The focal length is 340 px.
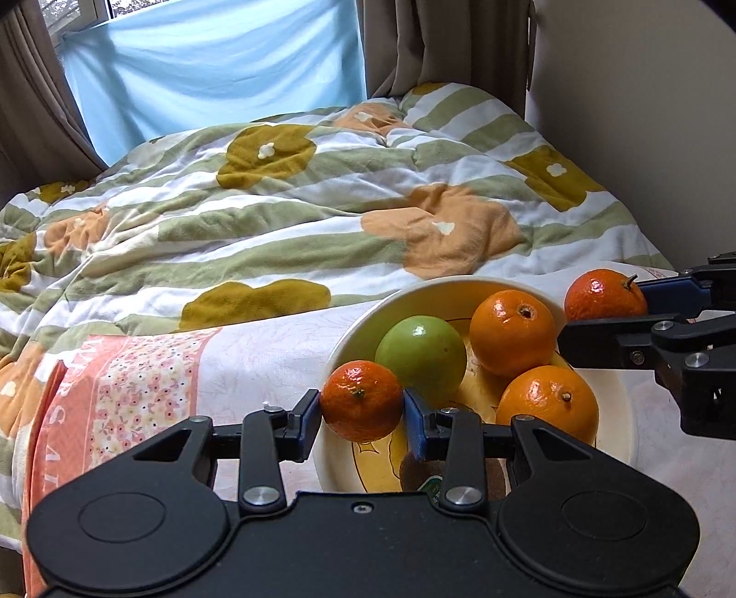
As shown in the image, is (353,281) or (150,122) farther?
(150,122)

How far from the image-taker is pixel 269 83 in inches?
41.21

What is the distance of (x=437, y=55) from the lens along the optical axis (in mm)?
809

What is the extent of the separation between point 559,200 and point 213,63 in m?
1.245

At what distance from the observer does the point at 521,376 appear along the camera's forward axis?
0.178 m

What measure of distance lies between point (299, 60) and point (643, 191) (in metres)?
1.235

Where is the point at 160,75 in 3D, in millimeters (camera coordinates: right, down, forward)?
(-776, -935, 890)

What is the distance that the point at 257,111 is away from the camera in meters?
1.111

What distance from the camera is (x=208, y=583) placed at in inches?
1.47

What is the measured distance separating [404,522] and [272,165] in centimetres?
80.0

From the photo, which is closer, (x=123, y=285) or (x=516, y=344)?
(x=516, y=344)

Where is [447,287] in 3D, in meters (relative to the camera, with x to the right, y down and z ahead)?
(0.058, -0.022, 0.231)

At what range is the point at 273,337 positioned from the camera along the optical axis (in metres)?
0.265

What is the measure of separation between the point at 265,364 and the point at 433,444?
6.75 inches

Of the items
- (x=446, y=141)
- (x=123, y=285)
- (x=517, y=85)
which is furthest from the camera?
(x=517, y=85)

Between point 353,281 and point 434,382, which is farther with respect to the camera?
point 353,281

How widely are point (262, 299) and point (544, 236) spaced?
1.662ft

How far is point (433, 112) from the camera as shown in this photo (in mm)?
856

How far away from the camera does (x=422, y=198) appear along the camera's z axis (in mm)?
640

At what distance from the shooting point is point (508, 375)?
7.70 inches

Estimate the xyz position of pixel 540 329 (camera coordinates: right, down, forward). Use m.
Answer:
(0.107, 0.006, 0.188)

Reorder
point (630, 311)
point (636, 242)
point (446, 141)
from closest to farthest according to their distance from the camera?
point (630, 311), point (636, 242), point (446, 141)

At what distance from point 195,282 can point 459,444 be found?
0.601 m
